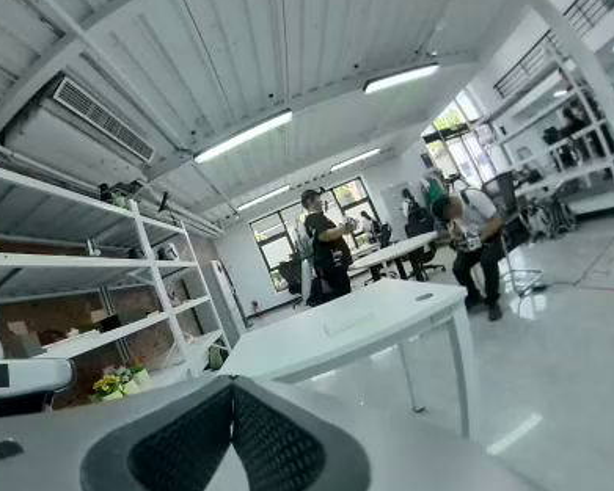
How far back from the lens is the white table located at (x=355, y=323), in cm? 77.0 cm
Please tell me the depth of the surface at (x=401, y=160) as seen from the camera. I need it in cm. 635.6 cm
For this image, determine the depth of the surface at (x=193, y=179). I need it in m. 3.541 m
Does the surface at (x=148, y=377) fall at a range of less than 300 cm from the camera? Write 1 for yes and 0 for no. 1
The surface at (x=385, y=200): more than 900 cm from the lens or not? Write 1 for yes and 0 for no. 0
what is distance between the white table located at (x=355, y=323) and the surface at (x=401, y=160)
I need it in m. 6.559 m
